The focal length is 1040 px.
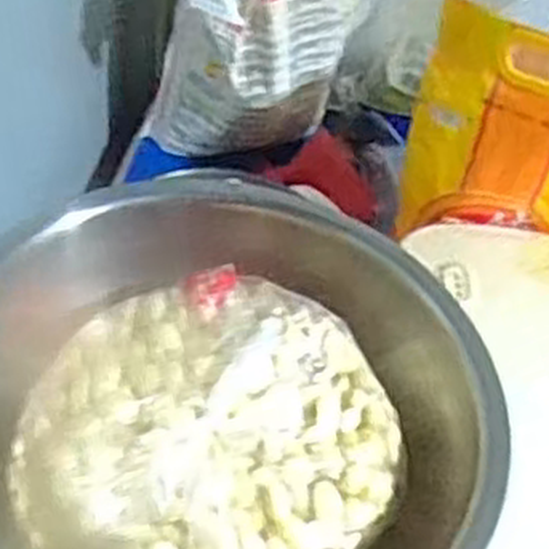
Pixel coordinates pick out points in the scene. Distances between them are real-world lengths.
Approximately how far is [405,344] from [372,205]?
56.2 centimetres

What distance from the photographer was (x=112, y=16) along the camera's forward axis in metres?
1.383

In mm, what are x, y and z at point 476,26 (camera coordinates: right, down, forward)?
(196, -241, 1024)

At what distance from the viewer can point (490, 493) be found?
2.150 ft

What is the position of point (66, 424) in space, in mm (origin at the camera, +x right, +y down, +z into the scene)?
(-130, 94, 645)

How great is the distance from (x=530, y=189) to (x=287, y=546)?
22.60 inches

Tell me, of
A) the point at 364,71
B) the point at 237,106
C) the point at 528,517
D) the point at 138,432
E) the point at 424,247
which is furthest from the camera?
the point at 364,71

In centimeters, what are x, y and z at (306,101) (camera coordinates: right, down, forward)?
(4.2, -22.9, 138.6)

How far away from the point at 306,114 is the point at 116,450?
2.789ft

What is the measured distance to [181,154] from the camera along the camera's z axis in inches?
57.45

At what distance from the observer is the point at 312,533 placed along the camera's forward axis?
2.146 feet

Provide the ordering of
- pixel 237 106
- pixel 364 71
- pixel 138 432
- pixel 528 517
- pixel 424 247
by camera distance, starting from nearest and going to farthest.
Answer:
pixel 138 432 < pixel 528 517 < pixel 424 247 < pixel 237 106 < pixel 364 71

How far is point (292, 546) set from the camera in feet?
2.113

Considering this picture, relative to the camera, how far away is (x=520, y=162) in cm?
106.9

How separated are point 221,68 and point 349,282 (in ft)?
1.656

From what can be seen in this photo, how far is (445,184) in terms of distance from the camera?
111.1 cm

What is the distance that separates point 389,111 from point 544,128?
1.428 ft

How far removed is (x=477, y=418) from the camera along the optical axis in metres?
0.709

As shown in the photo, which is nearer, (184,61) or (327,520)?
(327,520)

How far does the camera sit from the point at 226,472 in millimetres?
641

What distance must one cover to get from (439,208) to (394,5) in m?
0.430

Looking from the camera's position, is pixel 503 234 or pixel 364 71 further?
pixel 364 71

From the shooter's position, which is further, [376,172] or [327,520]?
[376,172]
